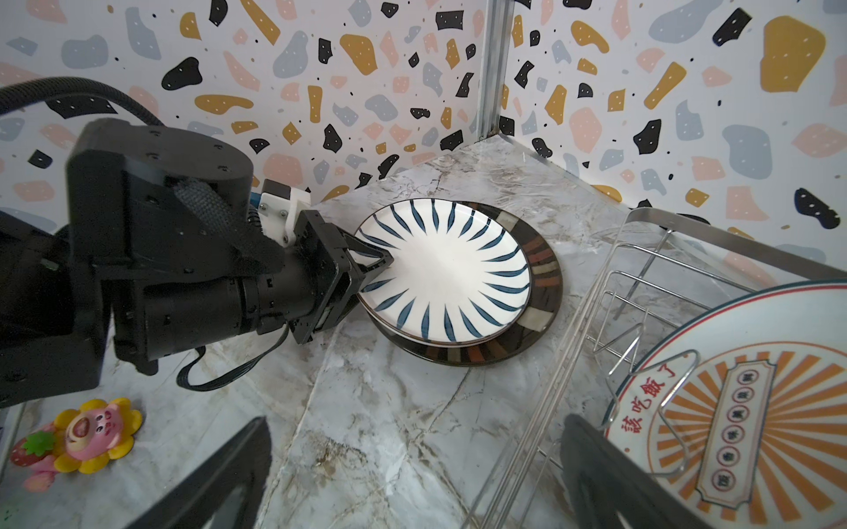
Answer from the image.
How far does the camera sit from the round striped plate at x=444, y=270?

around 32.9 centimeters

In this picture, the round striped plate at x=444, y=270 is left of the gripper or right?

right

